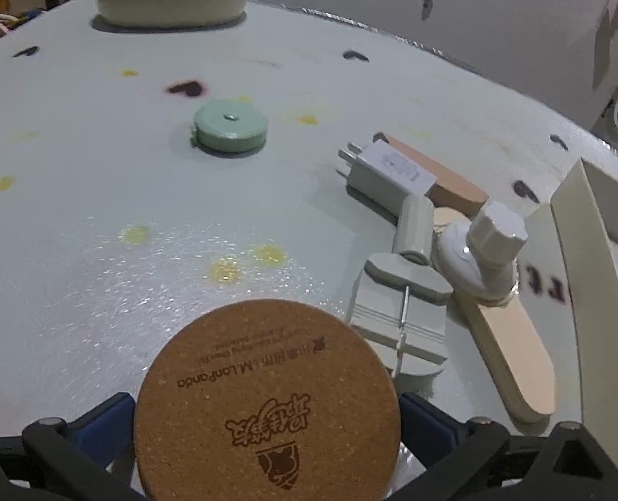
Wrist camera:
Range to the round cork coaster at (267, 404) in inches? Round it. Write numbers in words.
five inches

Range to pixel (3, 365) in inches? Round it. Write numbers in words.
six inches

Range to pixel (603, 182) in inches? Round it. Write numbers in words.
eleven inches

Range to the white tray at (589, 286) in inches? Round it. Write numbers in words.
nine inches

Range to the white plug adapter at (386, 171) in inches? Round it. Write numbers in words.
nine inches

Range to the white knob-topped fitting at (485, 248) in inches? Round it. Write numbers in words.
eight inches

